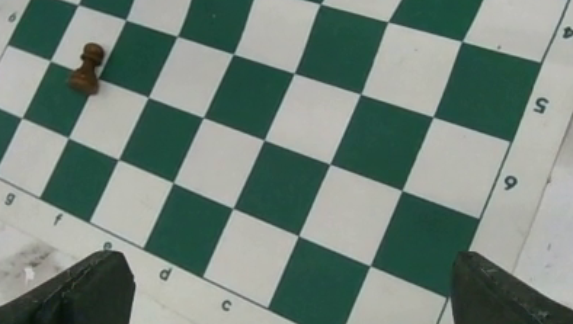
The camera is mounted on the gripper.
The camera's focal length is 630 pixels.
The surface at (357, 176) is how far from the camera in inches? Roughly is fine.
12 inches.

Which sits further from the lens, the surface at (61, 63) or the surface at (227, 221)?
The surface at (61, 63).

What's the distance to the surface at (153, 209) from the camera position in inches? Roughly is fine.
13 inches.

